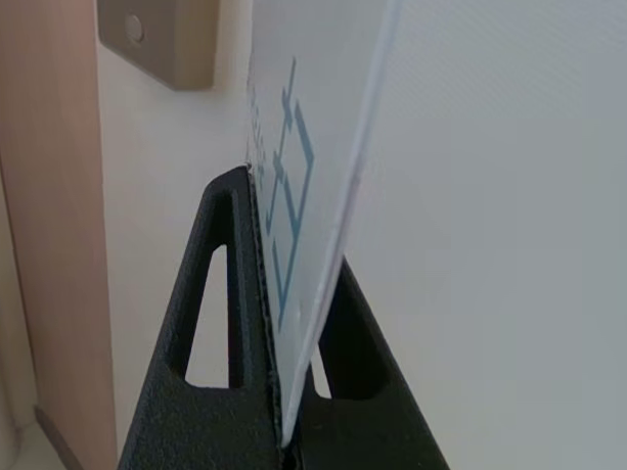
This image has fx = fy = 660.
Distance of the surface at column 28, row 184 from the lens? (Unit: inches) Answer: 27.6 inches, roughly.
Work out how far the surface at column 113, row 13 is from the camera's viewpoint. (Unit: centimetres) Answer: Its depth is about 32.9 centimetres.
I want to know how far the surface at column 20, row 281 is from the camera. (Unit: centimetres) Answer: Maybe 88.0 centimetres.
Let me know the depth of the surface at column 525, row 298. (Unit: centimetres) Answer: Close to 24.6 centimetres.
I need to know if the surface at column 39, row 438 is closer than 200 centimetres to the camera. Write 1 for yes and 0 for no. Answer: 1
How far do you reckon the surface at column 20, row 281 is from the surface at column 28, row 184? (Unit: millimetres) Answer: It's about 236 millimetres.
